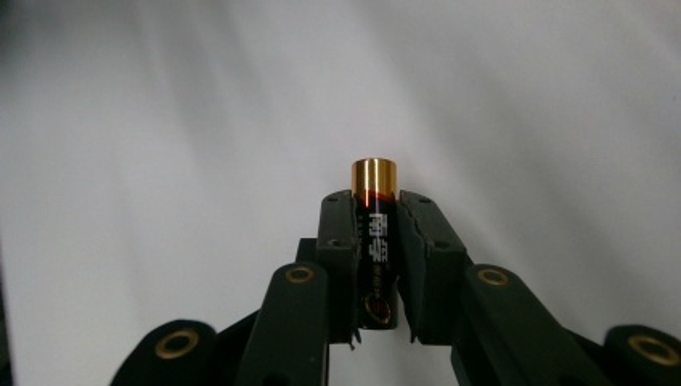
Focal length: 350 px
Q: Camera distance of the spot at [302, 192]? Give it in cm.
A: Roughly 14.0 centimetres.
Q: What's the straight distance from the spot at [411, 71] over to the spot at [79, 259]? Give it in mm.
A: About 163 millimetres apart.
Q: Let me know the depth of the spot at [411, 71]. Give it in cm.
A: 14.6 centimetres, roughly.
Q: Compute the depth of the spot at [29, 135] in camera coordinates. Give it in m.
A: Approximately 0.175 metres.
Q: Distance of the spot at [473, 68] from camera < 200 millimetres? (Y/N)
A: Y.
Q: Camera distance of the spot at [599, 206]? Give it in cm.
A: About 11.7 centimetres from the camera.
